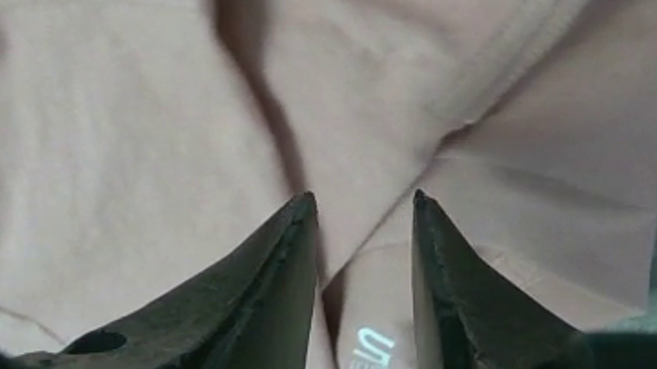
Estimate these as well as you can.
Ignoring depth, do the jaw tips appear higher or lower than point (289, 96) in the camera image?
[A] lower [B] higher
A
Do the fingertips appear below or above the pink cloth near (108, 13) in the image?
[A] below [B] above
A
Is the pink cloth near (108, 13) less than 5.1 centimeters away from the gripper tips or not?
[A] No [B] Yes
A
